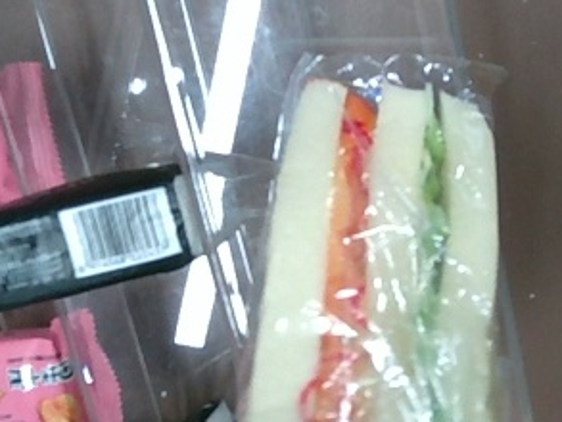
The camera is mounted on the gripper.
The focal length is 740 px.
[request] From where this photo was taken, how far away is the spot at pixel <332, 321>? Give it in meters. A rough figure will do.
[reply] Approx. 0.14 meters.
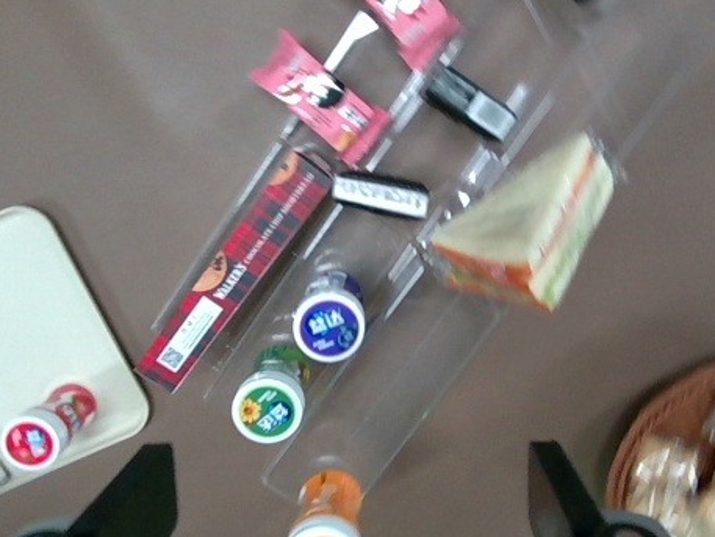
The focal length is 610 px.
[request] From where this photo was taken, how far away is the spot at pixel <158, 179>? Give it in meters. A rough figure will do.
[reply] Approx. 0.61 meters.
